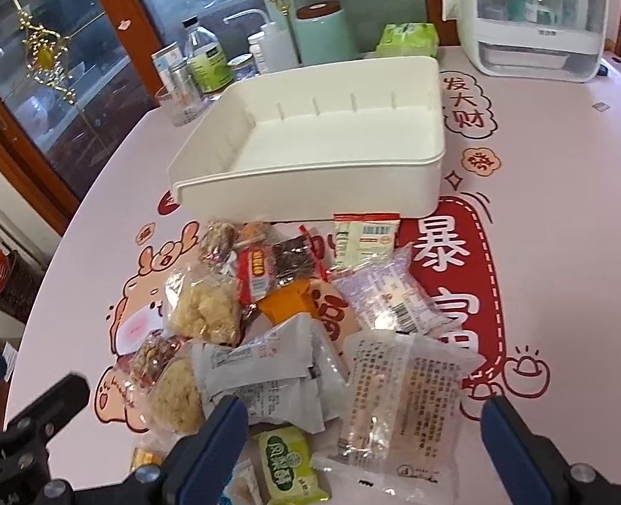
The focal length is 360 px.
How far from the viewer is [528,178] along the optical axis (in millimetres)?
361

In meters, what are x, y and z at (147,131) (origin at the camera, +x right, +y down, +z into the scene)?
(-0.385, -0.289, 0.748)

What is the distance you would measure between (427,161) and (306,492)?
0.943 ft

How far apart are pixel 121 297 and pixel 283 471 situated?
32.6 centimetres

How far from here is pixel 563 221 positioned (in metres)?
0.314

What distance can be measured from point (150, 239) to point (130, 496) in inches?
18.43

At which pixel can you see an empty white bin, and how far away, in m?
[316,146], 0.493 m

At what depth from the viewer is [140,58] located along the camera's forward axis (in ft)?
2.360

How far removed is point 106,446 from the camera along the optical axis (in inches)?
12.23

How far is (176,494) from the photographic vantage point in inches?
2.63

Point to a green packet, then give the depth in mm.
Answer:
[290, 465], 238 mm

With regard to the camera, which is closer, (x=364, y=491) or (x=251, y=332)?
(x=364, y=491)

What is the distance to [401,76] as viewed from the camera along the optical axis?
0.456 meters

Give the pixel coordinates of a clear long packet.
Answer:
[404, 422]

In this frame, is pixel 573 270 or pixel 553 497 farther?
pixel 573 270

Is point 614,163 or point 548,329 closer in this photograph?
point 548,329

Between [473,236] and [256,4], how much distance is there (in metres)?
0.676

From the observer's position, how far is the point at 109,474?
28.9 centimetres

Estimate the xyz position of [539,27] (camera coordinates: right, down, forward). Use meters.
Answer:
(0.336, -0.377, 0.400)

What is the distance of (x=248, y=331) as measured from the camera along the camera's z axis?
1.122ft
